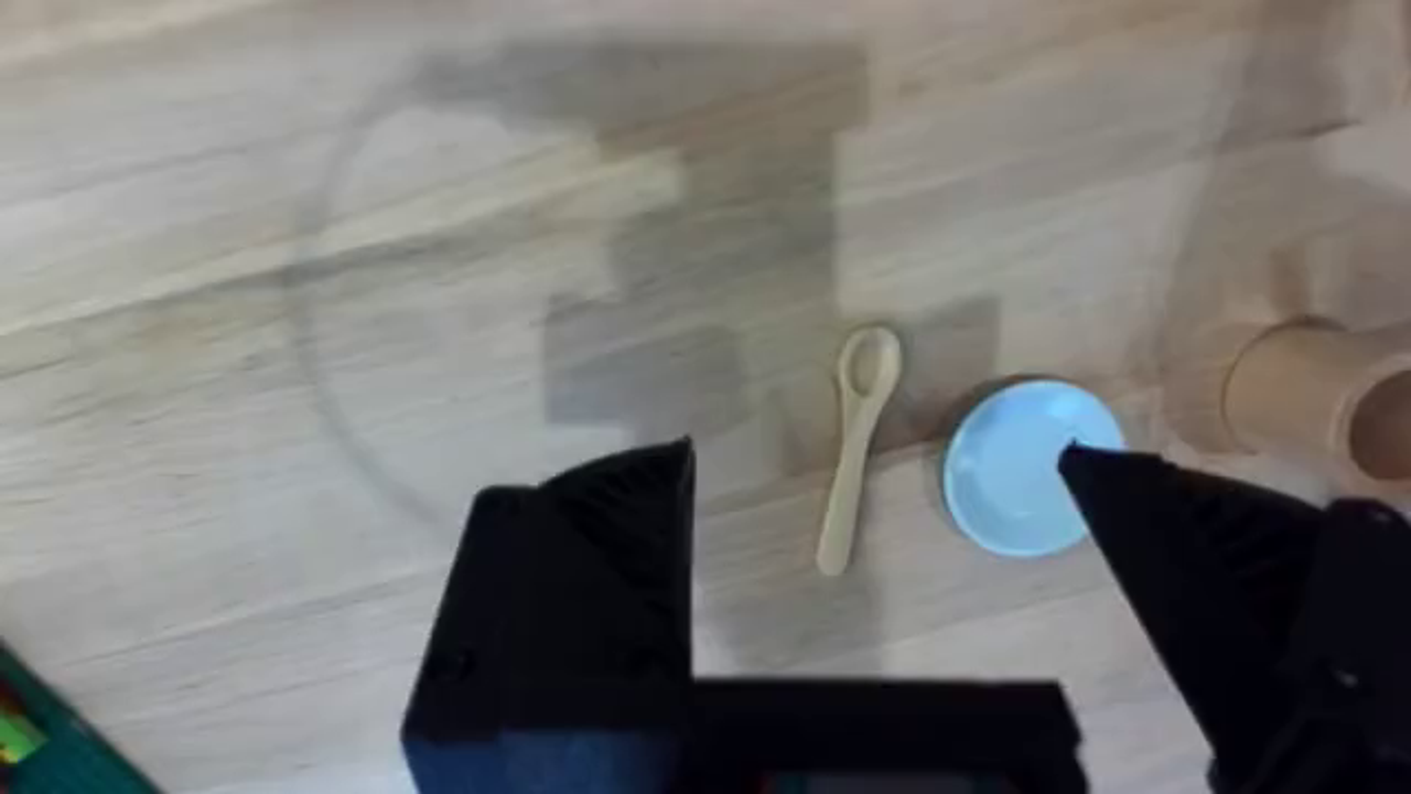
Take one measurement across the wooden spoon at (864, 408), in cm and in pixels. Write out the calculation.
Actual size ≈ 10.7 cm
Edges: (848, 566), (874, 322)
Size in pixels = sqrt((874 - 848)^2 + (566 - 322)^2) = 245 px
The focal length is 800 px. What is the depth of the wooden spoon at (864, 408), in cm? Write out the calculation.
Distance from the camera = focal length * actual size / size in pixels = 800 * 10.7 / 245 = 34.9 cm
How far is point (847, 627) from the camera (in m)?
0.36
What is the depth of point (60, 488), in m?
0.33
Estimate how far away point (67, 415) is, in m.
0.32
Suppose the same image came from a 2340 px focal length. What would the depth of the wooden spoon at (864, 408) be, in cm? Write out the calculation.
Distance from the camera = focal length * actual size / size in pixels = 2340 * 10.7 / 245 = 102.2 cm
